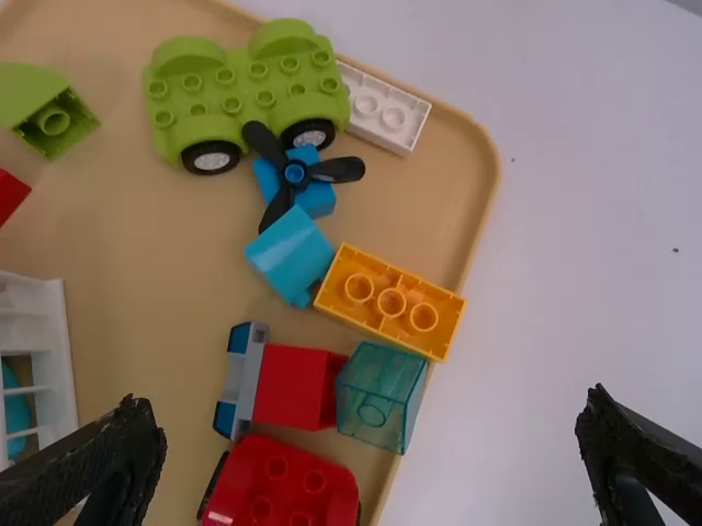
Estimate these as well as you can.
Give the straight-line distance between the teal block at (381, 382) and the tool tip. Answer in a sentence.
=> The teal block at (381, 382) lies roughly 8.8 cm from the fingertips.
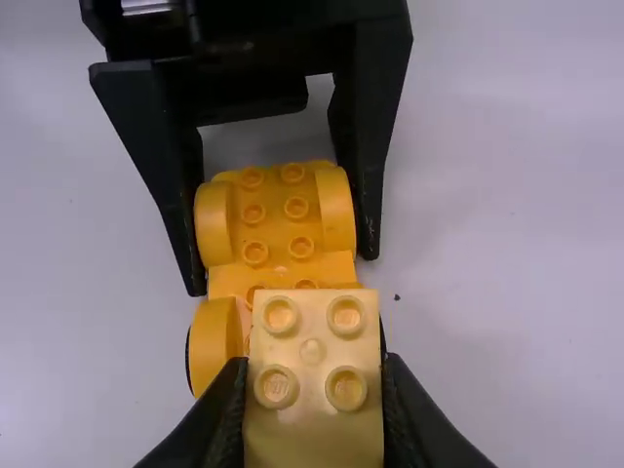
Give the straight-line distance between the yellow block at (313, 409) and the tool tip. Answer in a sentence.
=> The yellow block at (313, 409) lies roughly 0.9 cm from the fingertips.
